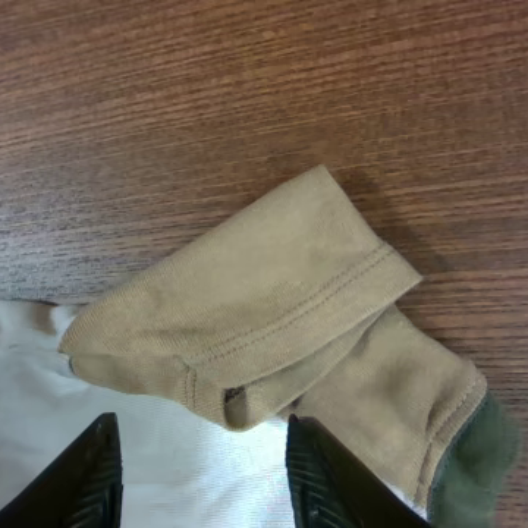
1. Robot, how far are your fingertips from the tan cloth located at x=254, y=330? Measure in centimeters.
The fingertips are 5.0 centimeters from the tan cloth located at x=254, y=330.
